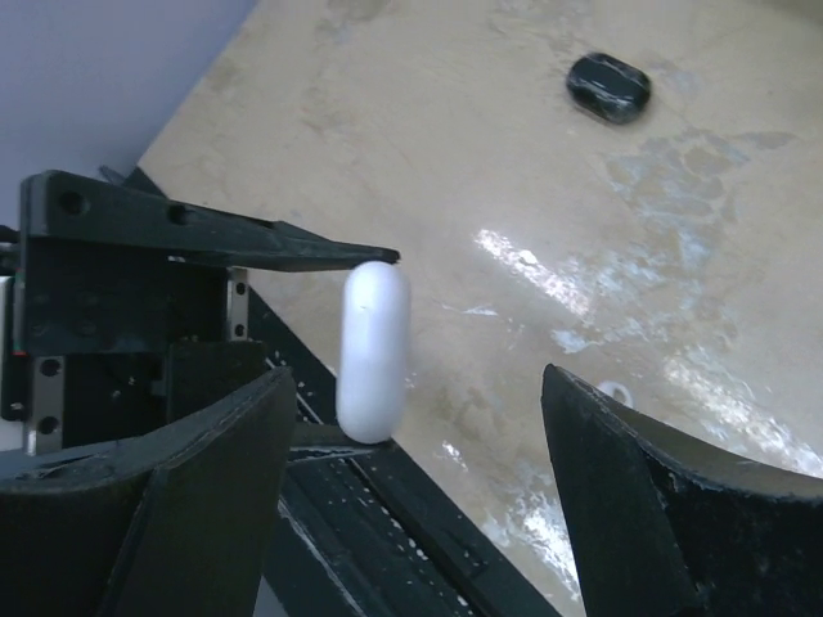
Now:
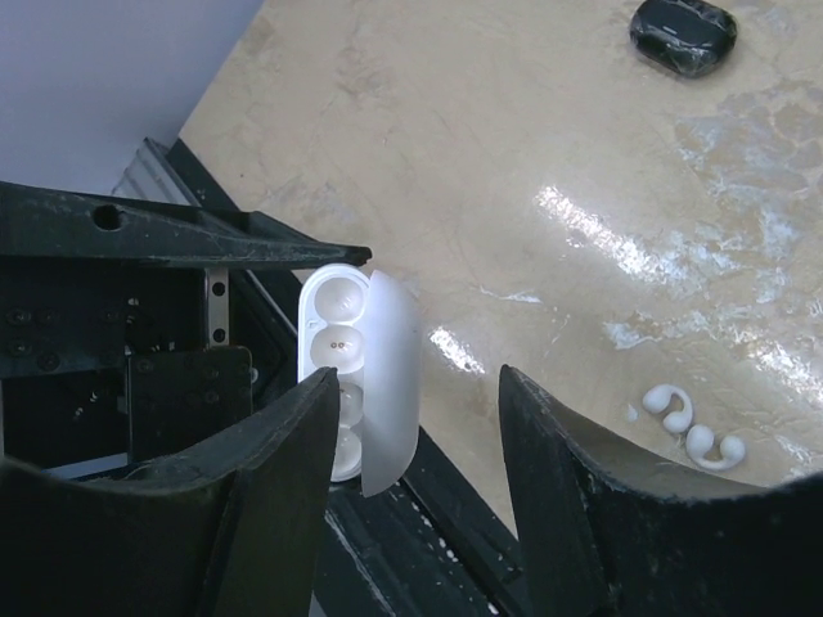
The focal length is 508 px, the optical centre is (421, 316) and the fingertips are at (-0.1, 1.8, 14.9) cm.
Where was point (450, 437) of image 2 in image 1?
[417, 443]
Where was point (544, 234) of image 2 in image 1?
[498, 255]
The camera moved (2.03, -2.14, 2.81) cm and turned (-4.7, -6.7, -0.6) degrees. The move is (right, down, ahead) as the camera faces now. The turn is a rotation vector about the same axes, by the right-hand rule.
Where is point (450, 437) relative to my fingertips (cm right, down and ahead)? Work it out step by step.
Match in image 1: (417, 443)
Lens distortion: small
With the camera's turn undone = (417, 443) rotated by (4.7, 6.7, 0.6) degrees = (475, 400)
Shift in y = 400 - 437 = -37 px
Pixels from centre = 400 - 316 = 84 px
Depth = (focal length * move down - pixels from centre * move ahead) / shift = (508 * (-2.14) - 84 * 2.81) / (-37) = (-1087.12 - 236.04) / (-37) = -1323.16 / (-37) = 35.8 cm
Right of the camera = (x - centre x) * depth / focal length = (450 - 421) * 35.8 / 508 = 2.0 cm
Down from the camera = (y - centre y) * depth / focal length = (437 - 316) * 35.8 / 508 = 8.5 cm
Offset = (right, down, depth) - fingertips = (2.0, 8.5, 35.8) - (-0.1, 1.8, 14.9) = (2.1, 6.7, 20.9) cm
Is that point where the fingertips would close? no
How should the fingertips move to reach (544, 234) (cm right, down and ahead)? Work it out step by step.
Match in image 1: (498, 255)
Lens distortion: small
With the camera's turn undone = (498, 255) rotated by (4.7, 6.7, 0.6) degrees = (563, 211)
Shift in y = 211 - 234 = -23 px
Pixels from centre = 211 - 316 = -105 px
Depth = (focal length * move down - pixels from centre * move ahead) / shift = (508 * (-2.14) - (-105) * 2.81) / (-23) = (-1087.12 - (-295.05)) / (-23) = -792.07 / (-23) = 34.4 cm
Right of the camera = (x - centre x) * depth / focal length = (544 - 421) * 34.4 / 508 = 8.3 cm
Down from the camera = (y - centre y) * depth / focal length = (234 - 316) * 34.4 / 508 = -5.6 cm
Offset = (right, down, depth) - fingertips = (8.3, -5.6, 34.4) - (-0.1, 1.8, 14.9) = (8.4, -7.4, 19.5) cm
Is that point where the fingertips would close? no
